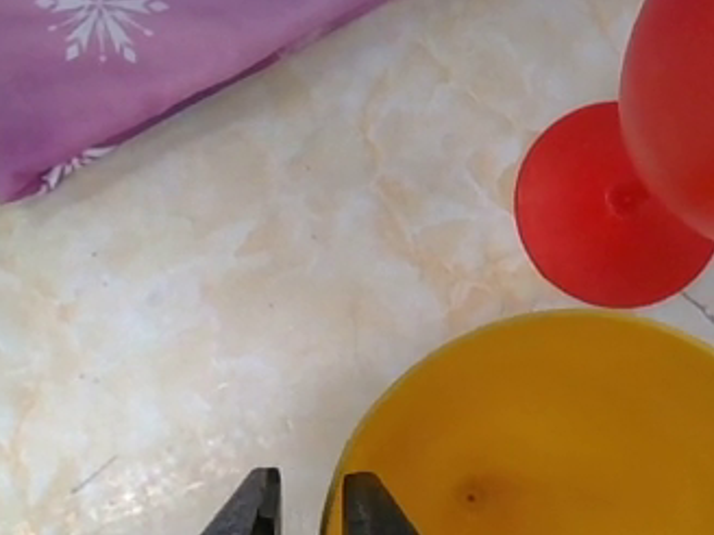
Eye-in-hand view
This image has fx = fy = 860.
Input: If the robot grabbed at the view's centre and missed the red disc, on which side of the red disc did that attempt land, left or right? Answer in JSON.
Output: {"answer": "left"}
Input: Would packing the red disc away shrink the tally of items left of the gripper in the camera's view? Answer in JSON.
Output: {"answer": "no"}
